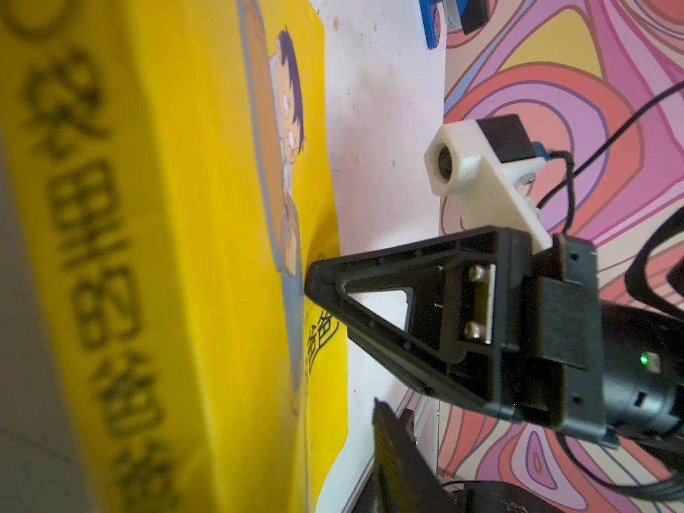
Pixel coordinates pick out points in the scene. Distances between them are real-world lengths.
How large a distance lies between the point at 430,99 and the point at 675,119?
0.29 m

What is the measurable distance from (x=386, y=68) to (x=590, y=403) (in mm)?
234

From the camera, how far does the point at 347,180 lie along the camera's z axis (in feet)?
0.66

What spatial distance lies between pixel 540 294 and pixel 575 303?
12mm

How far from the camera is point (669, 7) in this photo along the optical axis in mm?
388

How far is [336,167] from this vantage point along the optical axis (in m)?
0.19

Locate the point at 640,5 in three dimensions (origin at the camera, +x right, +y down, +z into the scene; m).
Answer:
(0.354, -0.282, 0.397)

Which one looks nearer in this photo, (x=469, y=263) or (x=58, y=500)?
(x=58, y=500)

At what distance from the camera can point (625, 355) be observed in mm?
146

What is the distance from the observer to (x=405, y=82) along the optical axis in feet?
0.96

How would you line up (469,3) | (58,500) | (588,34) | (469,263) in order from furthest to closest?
(588,34) > (469,3) > (469,263) > (58,500)

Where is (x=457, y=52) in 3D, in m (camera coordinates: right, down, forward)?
(0.176, -0.296, 0.488)

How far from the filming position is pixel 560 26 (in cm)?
43.0

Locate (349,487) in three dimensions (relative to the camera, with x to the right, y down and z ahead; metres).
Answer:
(0.005, 0.173, 0.253)

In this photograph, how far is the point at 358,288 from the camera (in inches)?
5.89

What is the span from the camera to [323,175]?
160 mm

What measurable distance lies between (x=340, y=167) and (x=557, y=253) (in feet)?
0.38

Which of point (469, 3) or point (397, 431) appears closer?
point (397, 431)

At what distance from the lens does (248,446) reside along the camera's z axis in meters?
0.06

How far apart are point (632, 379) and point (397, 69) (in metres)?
0.25

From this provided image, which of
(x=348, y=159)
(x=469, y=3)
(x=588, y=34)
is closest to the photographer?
(x=348, y=159)

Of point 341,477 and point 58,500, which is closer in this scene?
point 58,500

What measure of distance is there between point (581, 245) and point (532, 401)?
6.1 centimetres
